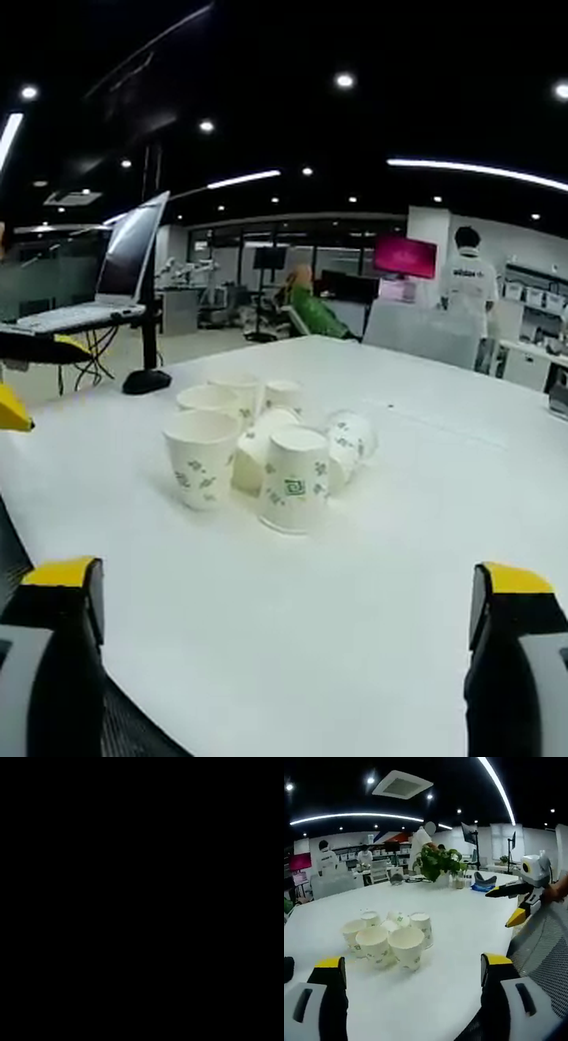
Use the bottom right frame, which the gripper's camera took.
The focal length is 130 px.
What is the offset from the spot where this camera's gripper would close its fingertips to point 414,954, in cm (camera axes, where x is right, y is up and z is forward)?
(-0.5, -5.5, 9.7)

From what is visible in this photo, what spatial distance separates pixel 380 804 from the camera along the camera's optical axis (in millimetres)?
2841

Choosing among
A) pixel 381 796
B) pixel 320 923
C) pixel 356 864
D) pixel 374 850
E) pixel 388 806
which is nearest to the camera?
pixel 320 923

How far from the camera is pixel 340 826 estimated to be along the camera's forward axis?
3358mm

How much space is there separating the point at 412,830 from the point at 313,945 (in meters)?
6.747

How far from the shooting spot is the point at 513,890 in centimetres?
28.7

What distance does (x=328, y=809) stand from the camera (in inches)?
73.39

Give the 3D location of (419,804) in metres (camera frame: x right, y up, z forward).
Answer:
(-0.117, 3.230, 3.402)

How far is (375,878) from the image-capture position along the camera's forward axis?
2.884 m

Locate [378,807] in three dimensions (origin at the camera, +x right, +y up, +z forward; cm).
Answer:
(-141.4, 293.0, 295.7)

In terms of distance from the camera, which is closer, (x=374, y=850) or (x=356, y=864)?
(x=356, y=864)

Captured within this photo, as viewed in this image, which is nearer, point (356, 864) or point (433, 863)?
point (433, 863)

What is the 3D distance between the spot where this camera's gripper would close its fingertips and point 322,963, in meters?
0.088

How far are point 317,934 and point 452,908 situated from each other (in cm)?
60.2

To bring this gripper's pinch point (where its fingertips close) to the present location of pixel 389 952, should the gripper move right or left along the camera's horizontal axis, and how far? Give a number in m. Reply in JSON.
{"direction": "left", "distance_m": 0.065}

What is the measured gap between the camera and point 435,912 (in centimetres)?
54.2

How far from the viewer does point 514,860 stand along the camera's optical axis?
413.2 cm

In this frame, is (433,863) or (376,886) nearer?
(433,863)

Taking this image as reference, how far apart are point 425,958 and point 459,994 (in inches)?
5.13

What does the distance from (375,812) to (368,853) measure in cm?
142.6

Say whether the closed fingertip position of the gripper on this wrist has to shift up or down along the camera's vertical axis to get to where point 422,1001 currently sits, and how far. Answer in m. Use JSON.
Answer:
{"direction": "down", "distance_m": 0.137}

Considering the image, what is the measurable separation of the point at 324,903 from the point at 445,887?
0.918m

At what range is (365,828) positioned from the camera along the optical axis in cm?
438.0

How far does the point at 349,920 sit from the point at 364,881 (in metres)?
2.693

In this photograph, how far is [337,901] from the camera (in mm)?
740

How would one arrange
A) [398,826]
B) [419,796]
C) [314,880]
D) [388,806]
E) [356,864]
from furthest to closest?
1. [398,826]
2. [356,864]
3. [388,806]
4. [419,796]
5. [314,880]

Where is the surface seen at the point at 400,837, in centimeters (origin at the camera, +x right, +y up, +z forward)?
(-126.8, 317.5, 583.0)
